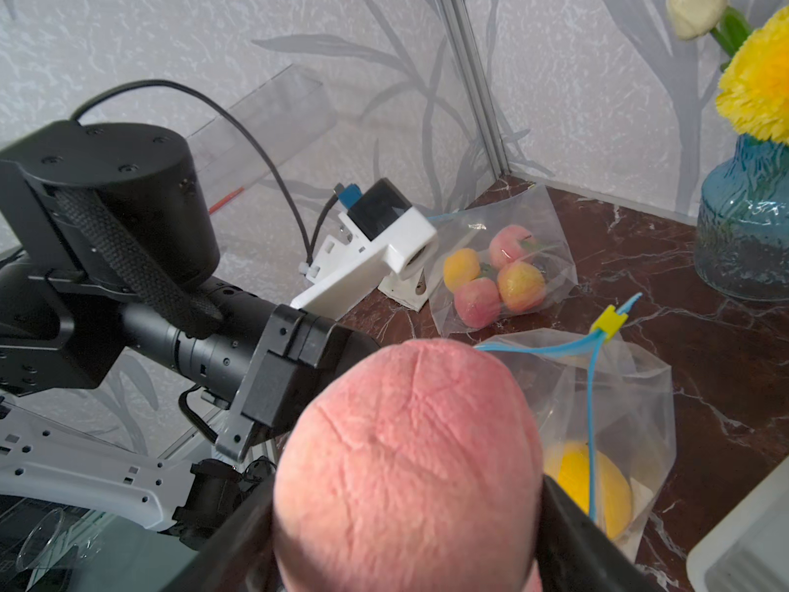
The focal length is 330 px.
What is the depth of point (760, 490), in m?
0.24
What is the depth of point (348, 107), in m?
0.62
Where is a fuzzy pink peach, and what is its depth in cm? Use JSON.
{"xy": [409, 477], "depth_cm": 6.8}
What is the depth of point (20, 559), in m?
0.61
